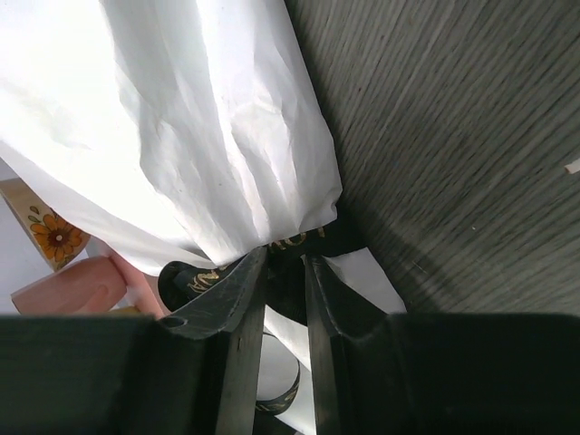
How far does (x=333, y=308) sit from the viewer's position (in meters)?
0.084

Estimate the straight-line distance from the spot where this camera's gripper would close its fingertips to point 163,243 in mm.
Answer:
64

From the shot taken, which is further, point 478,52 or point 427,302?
point 427,302

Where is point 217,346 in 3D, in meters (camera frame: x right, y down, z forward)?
(-0.011, 0.019, 0.052)

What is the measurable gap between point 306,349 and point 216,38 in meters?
0.128

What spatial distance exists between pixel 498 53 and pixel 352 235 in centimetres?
8.5

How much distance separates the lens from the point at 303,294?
0.488ft

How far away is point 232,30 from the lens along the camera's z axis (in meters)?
0.116

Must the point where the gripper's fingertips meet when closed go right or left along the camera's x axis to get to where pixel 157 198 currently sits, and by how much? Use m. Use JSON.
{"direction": "left", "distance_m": 0.052}

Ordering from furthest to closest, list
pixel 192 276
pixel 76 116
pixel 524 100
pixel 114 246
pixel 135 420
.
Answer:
pixel 114 246 → pixel 192 276 → pixel 76 116 → pixel 524 100 → pixel 135 420

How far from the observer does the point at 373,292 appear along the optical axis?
0.491 feet

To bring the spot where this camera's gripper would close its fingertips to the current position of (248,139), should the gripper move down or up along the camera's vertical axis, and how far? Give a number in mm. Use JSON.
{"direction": "up", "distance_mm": 47}

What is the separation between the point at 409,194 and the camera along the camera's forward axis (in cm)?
13.1

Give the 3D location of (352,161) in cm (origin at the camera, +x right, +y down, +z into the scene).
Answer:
(2.5, -2.2, 14.3)

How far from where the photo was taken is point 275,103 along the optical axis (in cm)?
12.3

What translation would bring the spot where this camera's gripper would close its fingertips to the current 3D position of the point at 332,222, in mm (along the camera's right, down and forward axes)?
(20, -16, 1)

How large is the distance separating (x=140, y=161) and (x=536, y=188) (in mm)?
130

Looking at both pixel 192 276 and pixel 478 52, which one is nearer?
pixel 478 52

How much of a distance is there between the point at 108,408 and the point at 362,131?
12.2 centimetres

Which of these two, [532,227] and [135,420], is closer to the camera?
[135,420]

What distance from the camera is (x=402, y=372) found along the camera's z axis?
3.2 centimetres

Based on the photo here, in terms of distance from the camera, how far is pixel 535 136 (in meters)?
0.095

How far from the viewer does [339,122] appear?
0.139m

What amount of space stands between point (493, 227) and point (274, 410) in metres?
0.158

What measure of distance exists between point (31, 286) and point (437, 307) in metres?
0.453

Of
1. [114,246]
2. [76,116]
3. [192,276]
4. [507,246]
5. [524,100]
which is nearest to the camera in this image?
[524,100]

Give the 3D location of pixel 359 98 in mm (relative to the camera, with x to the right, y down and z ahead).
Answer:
(24, -43, 127)
